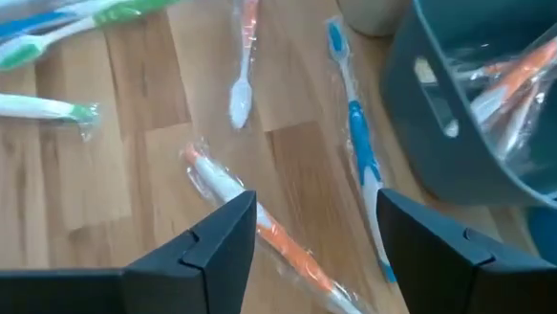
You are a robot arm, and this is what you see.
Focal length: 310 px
Horizontally, the grey bin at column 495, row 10 is offset from the gripper to the right.
With respect to the fingers, the blue-and-white toothbrush at column 368, row 170 is located on the right.
Judging by eye, the blue-and-white toothbrush at column 368, row 170 is 19.9 centimetres from the camera.
To point right at the grey bin, the image-frame shift for the gripper is up.
